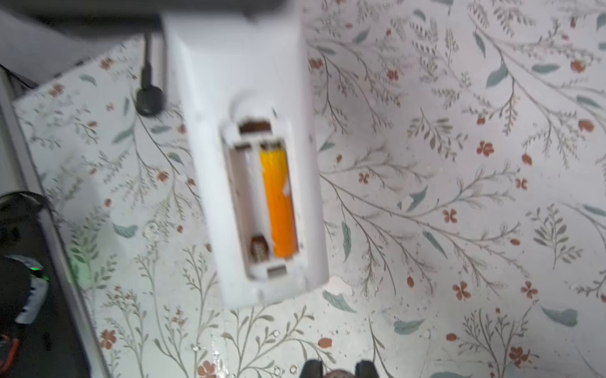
measured depth of the slim white plastic remote control seen at (238, 82): 11.3 cm
point (211, 373) distance from viewpoint: 24.6 cm
the floral-patterned desk seen at (520, 223) depth value: 24.9 cm
